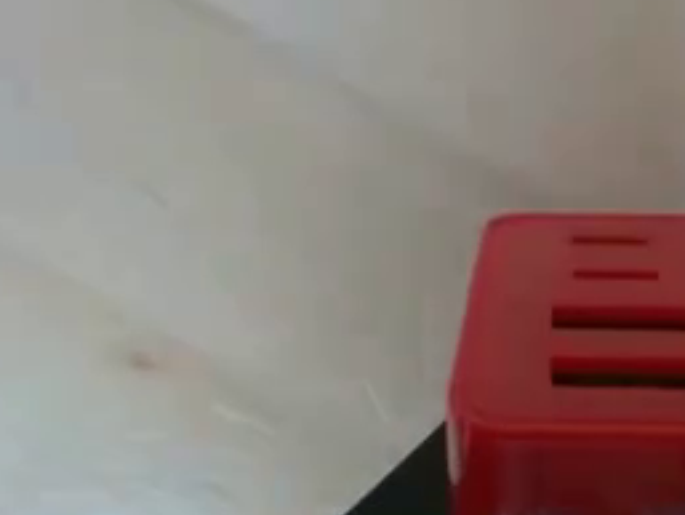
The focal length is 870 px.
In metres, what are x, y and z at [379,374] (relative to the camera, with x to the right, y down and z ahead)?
(0.006, 0.017, 0.123)

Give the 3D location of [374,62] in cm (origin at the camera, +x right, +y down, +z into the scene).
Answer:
(0.5, -2.4, 11.1)

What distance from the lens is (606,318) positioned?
0.261 ft

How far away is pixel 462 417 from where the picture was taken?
2.59 inches

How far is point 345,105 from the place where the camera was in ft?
0.372

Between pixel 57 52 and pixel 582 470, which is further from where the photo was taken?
pixel 57 52

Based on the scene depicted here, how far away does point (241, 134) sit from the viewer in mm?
118

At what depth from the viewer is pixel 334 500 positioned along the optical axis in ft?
0.431

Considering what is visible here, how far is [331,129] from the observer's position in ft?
0.377

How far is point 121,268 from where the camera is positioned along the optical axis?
0.128 metres

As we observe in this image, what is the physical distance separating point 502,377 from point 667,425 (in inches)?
0.58

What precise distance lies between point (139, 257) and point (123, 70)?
0.082ft

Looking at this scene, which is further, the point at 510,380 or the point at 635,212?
the point at 635,212

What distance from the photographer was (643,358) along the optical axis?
0.069 m

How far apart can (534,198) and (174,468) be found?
0.068 m

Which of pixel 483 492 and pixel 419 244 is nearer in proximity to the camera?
pixel 483 492

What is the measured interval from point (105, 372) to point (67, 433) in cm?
1.3

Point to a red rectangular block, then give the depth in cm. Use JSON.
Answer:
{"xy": [630, 425], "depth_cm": 6.1}
